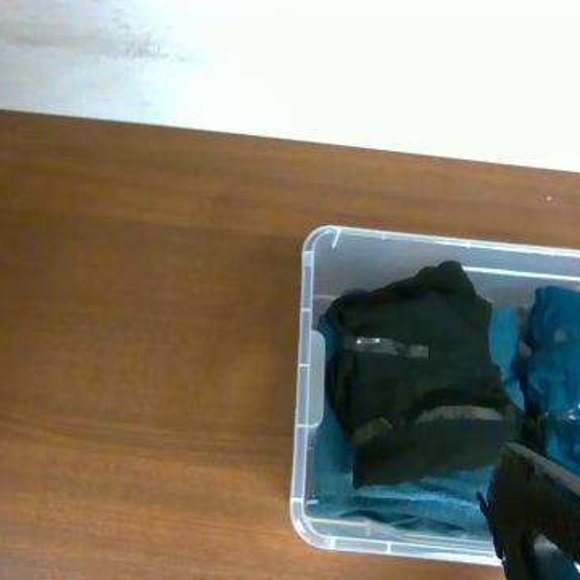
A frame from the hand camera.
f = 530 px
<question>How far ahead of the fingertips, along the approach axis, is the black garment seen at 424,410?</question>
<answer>27.9 cm</answer>
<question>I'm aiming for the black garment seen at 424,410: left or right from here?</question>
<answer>right</answer>
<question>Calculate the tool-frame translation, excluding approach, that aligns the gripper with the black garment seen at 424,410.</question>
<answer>right by 15.2 cm, down by 21.0 cm</answer>
